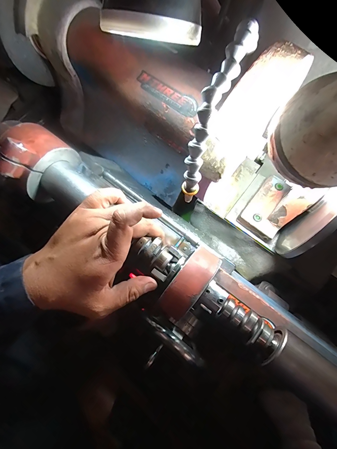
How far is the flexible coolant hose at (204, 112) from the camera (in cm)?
20.5
